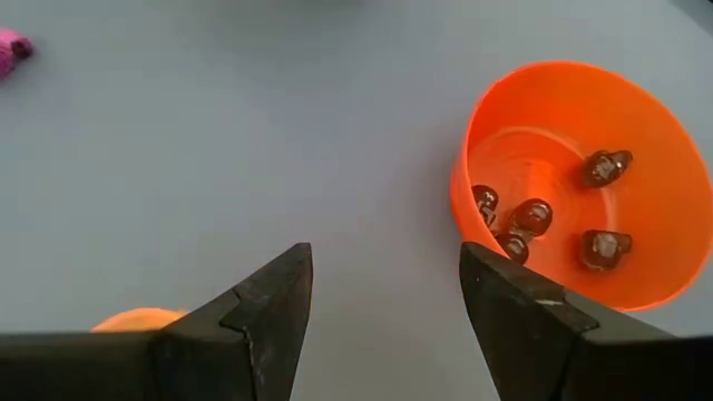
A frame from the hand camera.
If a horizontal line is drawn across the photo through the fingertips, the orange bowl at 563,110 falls above it.
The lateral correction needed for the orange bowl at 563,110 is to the right.
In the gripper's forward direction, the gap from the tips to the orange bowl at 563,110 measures 10.6cm.
